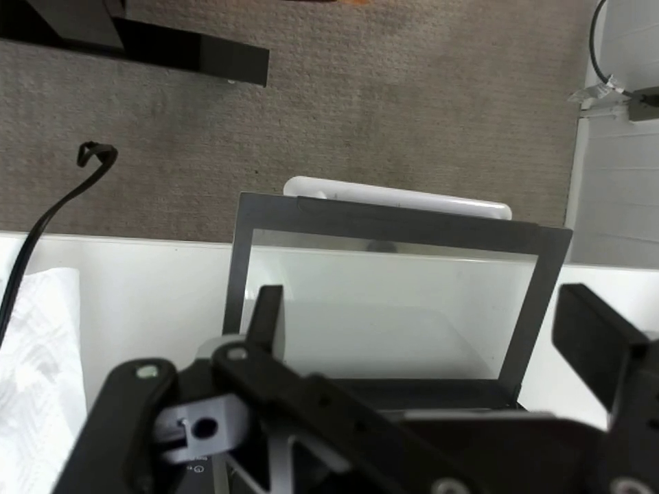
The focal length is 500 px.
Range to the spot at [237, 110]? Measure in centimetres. 111.4 cm.
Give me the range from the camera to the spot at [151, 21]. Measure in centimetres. 104.2 cm.
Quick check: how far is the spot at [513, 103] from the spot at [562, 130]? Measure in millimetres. 171 mm.
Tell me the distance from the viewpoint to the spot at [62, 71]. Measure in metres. 1.014 m.
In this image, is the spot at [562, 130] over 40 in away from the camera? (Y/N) Y.
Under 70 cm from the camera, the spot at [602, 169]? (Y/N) N.
